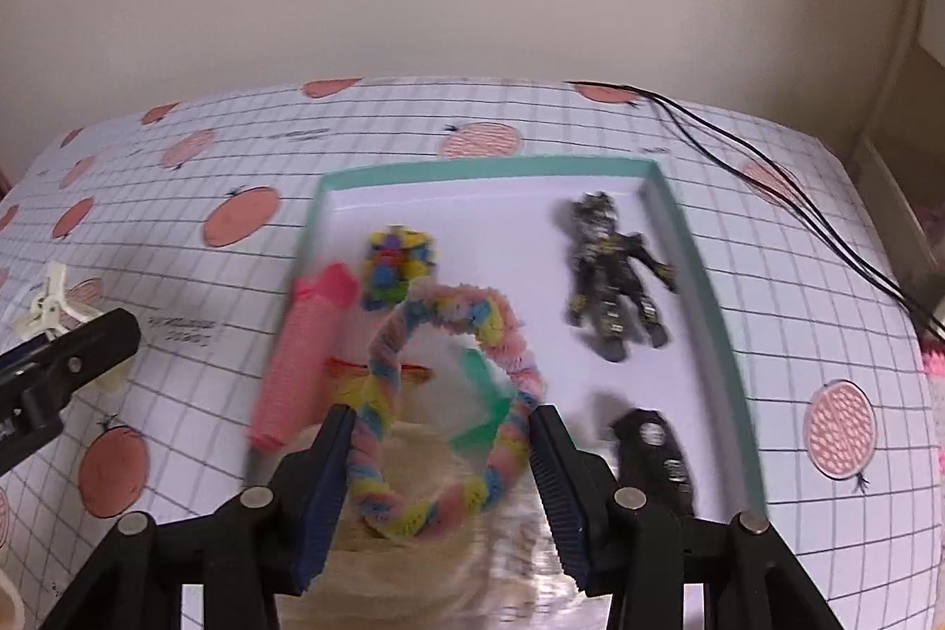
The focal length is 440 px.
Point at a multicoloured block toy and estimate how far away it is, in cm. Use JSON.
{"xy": [400, 253], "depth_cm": 22.5}
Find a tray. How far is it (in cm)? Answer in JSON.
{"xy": [494, 218], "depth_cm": 28.0}
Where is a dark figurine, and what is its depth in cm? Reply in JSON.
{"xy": [605, 272], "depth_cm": 21.5}
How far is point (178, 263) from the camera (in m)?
0.302
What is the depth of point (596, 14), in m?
0.351
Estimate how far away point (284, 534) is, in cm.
7.0
